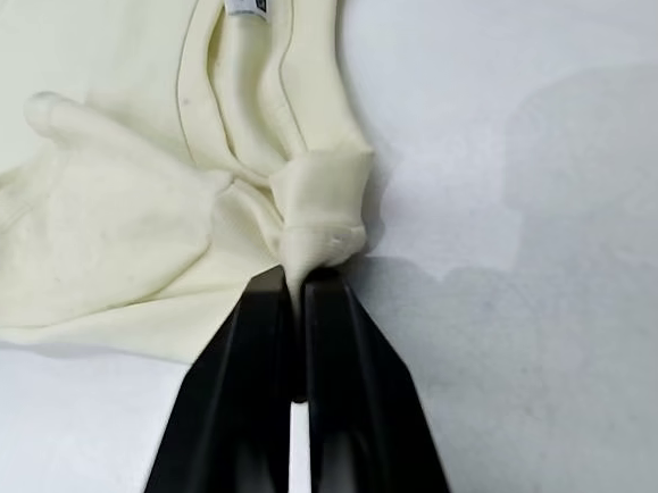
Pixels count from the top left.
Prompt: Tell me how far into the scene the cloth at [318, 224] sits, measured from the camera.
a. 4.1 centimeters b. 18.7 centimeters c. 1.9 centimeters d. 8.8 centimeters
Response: d

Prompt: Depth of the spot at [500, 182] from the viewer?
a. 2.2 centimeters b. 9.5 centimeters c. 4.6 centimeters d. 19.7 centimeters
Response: b

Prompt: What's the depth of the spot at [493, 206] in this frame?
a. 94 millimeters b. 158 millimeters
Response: a

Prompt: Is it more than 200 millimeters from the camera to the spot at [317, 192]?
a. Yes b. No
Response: b

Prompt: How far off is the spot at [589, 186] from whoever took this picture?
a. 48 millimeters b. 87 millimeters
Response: b

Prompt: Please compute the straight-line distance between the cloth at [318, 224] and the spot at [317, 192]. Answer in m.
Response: 0.010 meters

